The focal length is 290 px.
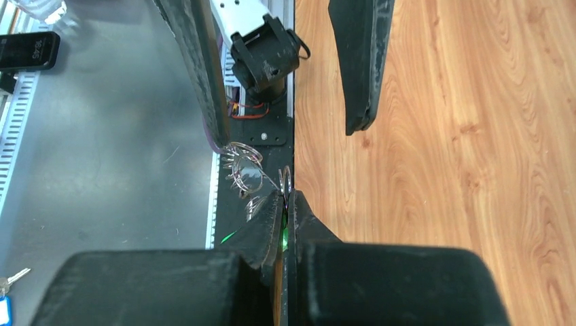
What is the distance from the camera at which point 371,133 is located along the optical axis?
472 millimetres

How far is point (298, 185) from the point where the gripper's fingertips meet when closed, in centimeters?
30.8

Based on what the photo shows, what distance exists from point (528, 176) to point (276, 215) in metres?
0.504

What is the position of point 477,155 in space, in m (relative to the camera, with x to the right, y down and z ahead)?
(0.302, -0.008, 0.454)

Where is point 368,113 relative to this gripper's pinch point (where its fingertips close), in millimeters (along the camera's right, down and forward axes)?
(34, -34, -52)

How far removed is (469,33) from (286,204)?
1.865 ft

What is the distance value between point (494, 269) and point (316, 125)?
332mm

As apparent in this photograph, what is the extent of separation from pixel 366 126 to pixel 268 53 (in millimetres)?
293

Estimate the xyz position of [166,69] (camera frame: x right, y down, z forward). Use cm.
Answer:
(-21.2, -16.4, 52.0)

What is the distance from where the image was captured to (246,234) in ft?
0.288

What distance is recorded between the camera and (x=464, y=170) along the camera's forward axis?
0.449 m

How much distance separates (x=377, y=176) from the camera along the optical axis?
1.486 feet

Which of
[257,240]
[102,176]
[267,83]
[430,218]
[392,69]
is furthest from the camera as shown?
[392,69]

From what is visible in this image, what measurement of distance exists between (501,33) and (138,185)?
26.56 inches

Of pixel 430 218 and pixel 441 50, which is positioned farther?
pixel 441 50

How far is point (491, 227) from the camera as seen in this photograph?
424 millimetres

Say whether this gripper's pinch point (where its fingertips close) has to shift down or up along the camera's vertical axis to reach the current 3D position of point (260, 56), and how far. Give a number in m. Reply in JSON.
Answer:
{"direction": "up", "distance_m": 0.148}

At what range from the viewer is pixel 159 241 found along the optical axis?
0.438 metres

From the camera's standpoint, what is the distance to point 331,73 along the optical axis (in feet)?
1.659

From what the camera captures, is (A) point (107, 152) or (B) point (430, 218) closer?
(B) point (430, 218)

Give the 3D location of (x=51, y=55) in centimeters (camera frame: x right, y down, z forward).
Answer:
(-42.3, -19.2, 52.3)

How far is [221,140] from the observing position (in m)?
0.094

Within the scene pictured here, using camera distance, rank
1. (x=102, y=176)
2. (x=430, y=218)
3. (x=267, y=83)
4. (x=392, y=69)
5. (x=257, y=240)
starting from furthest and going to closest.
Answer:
1. (x=392, y=69)
2. (x=102, y=176)
3. (x=430, y=218)
4. (x=267, y=83)
5. (x=257, y=240)

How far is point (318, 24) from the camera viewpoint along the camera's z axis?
535 millimetres

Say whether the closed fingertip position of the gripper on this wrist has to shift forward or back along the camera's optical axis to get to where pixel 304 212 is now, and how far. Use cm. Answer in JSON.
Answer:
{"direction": "back", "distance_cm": 4.0}

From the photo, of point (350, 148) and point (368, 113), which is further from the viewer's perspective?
point (350, 148)

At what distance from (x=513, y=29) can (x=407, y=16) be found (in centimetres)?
18.3
